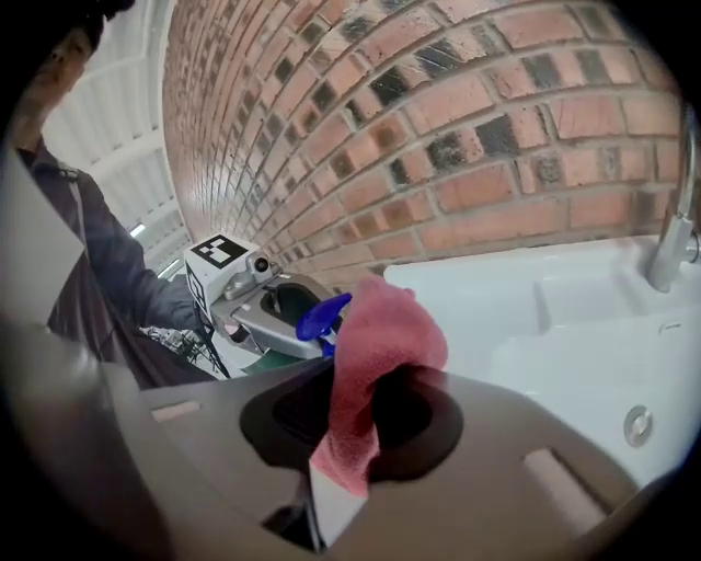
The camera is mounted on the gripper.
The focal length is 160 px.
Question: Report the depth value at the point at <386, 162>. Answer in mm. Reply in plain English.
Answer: The estimated depth of the point at <386, 162> from the camera is 234 mm.

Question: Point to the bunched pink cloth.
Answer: <381, 335>

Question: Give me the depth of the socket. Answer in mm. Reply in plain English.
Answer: This photo doesn't show any socket.

